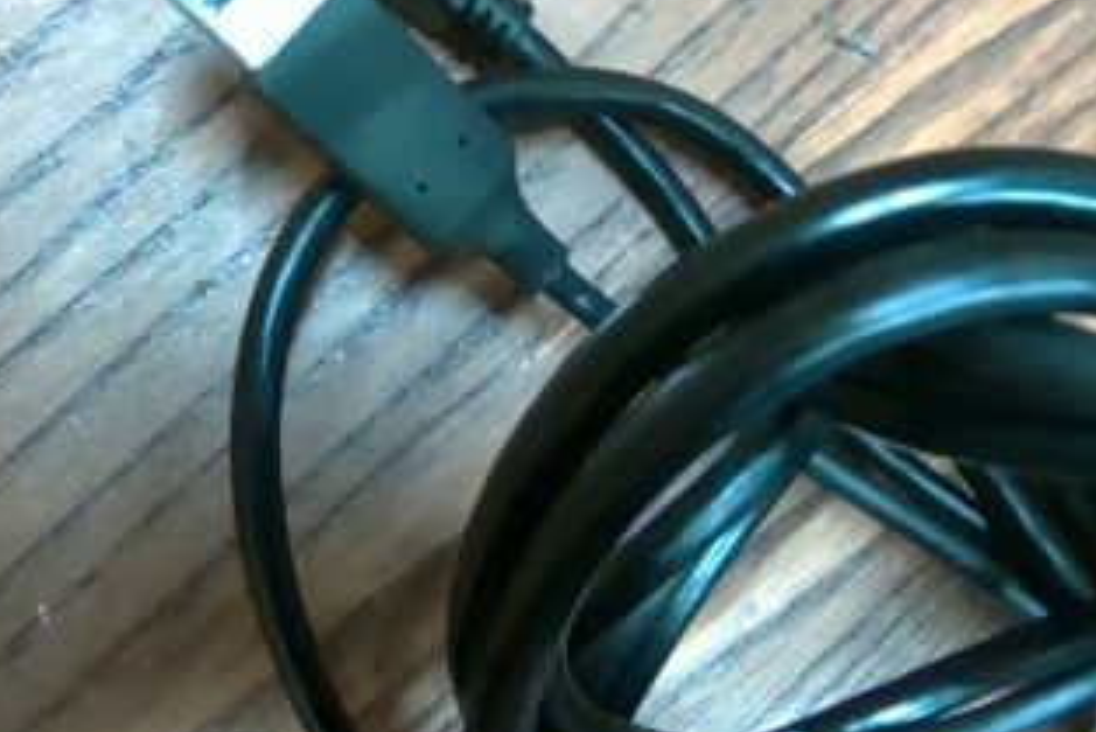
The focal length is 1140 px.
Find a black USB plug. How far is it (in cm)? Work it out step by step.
Pixel: (327, 54)
Endpoints: (319, 148), (417, 43)
Apparent span = sqrt((417 - 319)**2 + (148 - 43)**2) = 144 px
True span ~ 1.3 cm
Depth = focal length * true span / apparent span = 1140 * 1.3 / 144 = 10.3 cm
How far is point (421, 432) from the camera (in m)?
0.13
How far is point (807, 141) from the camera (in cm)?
14.4
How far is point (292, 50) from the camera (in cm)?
10.3
